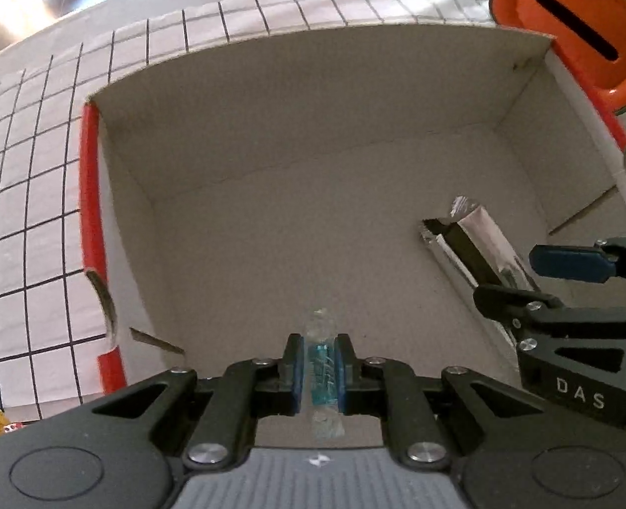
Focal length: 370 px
### How far is the spot at (222, 181) from the spot at (401, 181)? I need it in millimeters. Leave out the unit.
118

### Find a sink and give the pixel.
Not in view

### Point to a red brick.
Not in view

### Distance of the spot at (17, 284) from the lens? I need it in millimeters. Leave out the unit.
207

